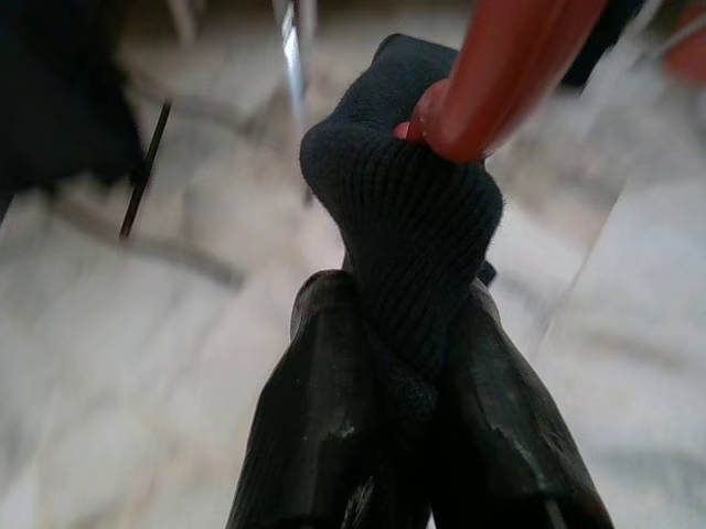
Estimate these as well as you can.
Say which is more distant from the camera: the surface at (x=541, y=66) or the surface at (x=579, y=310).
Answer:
surface at (x=579, y=310)
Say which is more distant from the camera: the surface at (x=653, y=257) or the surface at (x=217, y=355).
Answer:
surface at (x=653, y=257)
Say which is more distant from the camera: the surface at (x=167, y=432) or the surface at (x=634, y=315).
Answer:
surface at (x=634, y=315)
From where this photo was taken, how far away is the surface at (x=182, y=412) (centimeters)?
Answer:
76.2
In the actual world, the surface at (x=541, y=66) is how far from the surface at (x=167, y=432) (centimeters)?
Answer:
83.2
